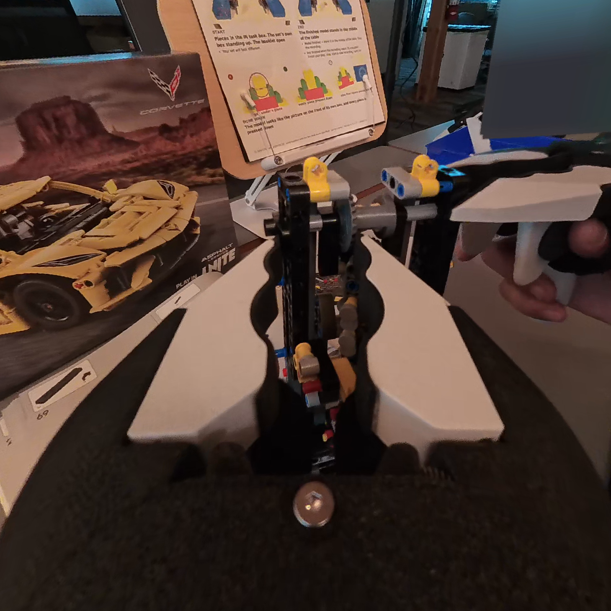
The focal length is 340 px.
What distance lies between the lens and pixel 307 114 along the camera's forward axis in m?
0.462

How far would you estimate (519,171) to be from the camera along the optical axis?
0.573ft

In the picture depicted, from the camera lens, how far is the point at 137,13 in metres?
1.054

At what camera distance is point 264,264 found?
112mm

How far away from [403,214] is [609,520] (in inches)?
4.39

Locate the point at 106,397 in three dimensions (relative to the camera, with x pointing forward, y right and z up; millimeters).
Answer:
(74, -40, -18)

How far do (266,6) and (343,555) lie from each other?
554 mm

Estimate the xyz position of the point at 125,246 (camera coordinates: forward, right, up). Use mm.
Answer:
(360, -188, 67)

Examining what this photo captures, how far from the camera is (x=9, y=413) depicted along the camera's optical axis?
1.110 feet

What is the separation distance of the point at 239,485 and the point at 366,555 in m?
0.020

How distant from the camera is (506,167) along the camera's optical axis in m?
0.172

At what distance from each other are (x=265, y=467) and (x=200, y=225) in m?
0.281

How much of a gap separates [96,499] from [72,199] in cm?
32.8

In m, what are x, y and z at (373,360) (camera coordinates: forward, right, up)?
(0.079, 0.016, -0.012)

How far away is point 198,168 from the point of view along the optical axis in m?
0.374

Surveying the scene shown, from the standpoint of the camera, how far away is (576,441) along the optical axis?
63 mm

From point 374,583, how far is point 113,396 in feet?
0.190

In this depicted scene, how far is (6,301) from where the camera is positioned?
0.309m
